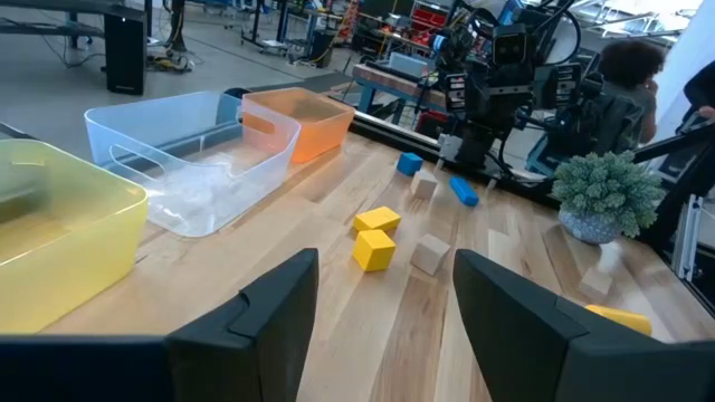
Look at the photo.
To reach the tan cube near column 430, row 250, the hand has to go right.
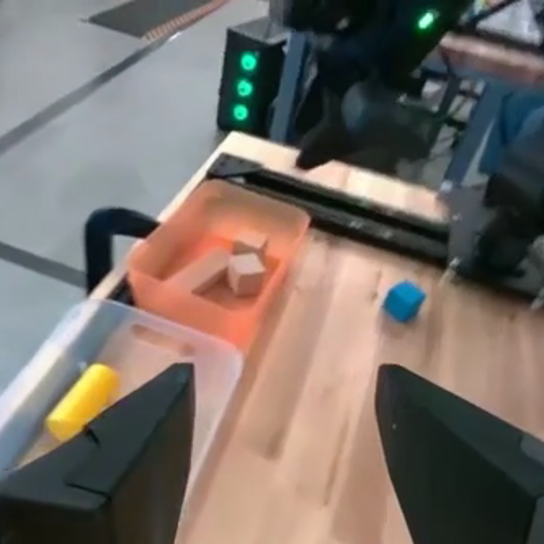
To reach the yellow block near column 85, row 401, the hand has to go left.
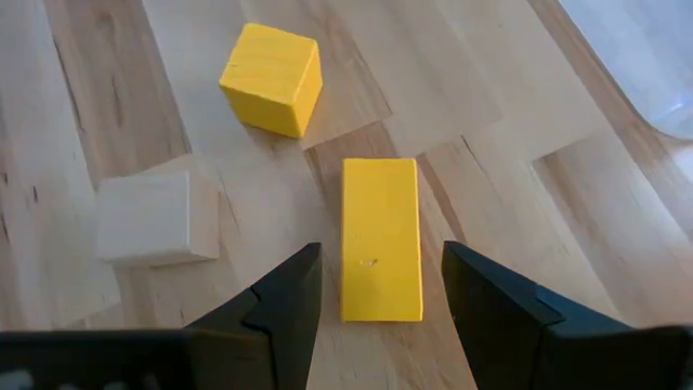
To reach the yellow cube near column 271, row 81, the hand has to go left.
